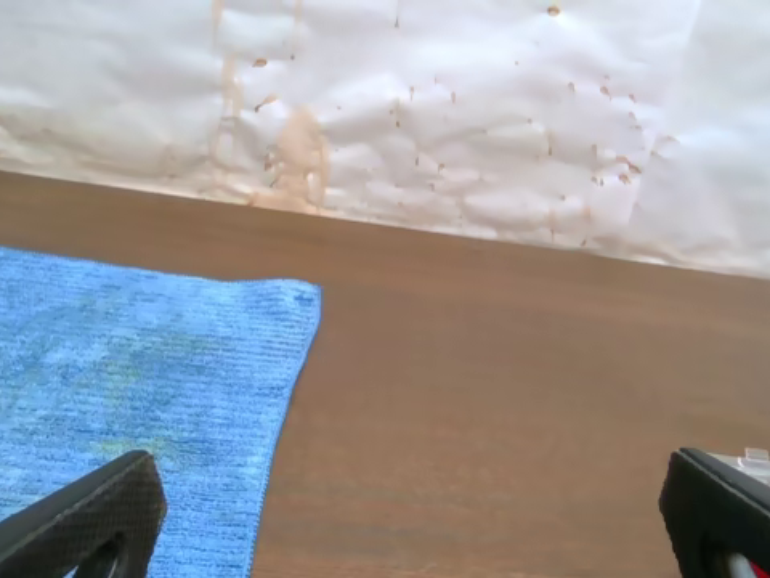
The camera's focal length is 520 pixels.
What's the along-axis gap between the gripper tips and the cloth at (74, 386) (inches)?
7.1
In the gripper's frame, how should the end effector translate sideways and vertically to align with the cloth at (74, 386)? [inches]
left: 8.5 and down: 4.9
